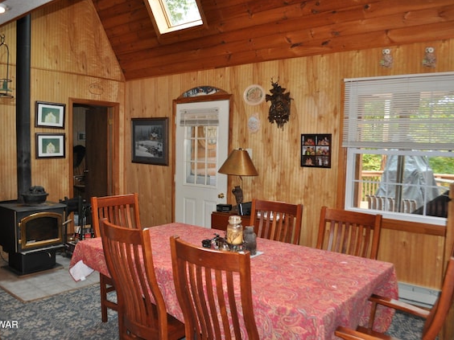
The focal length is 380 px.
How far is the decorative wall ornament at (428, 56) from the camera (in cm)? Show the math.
Endpoints: (430, 46), (428, 67)
Real size ≈ 17.9 cm
Apparent size = √((430 - 428)² + (67 - 46)²) = 21 px
Distance = focal length × real size / apparent size = 380 × 17.9 / 21 = 323.9 cm
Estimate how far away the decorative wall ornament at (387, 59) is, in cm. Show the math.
Endpoints: (388, 48), (385, 67)
Real size ≈ 17.5 cm
Apparent size = √((388 - 385)² + (67 - 48)²) = 19 px
Distance = focal length × real size / apparent size = 380 × 17.5 / 19 = 350.0 cm
